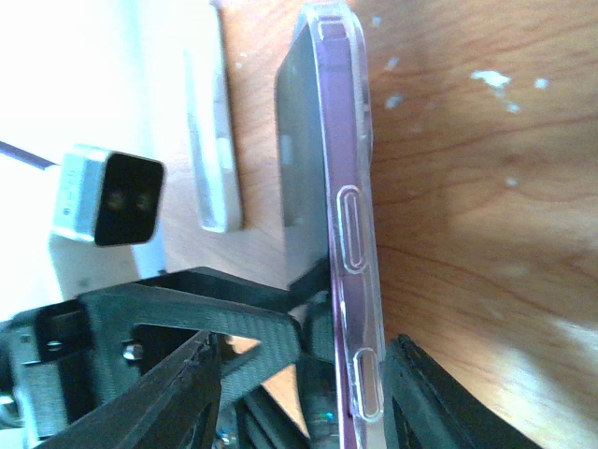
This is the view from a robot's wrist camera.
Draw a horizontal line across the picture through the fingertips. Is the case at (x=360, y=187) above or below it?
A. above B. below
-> A
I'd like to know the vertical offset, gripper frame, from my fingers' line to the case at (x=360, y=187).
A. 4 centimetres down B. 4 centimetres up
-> B
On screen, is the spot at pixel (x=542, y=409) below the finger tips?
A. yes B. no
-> A
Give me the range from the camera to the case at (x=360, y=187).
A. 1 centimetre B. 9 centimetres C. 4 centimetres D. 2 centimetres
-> B
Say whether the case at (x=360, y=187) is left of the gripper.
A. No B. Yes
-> A
